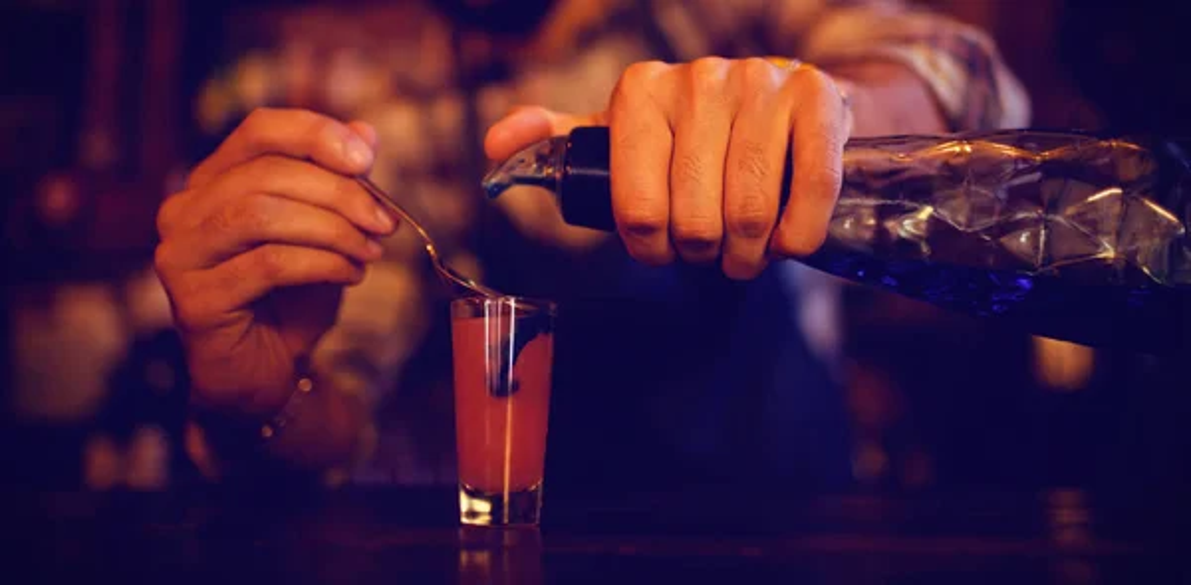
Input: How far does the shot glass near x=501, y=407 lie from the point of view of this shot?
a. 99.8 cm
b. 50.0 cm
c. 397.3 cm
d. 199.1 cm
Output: b.
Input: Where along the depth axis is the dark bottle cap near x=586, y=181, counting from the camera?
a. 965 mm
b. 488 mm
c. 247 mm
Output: b.
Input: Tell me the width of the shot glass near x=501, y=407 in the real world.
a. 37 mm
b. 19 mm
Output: a.
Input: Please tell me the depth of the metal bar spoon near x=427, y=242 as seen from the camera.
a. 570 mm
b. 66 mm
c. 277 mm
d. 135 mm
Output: a.
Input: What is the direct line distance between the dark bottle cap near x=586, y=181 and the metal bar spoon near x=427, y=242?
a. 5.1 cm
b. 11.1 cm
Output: b.
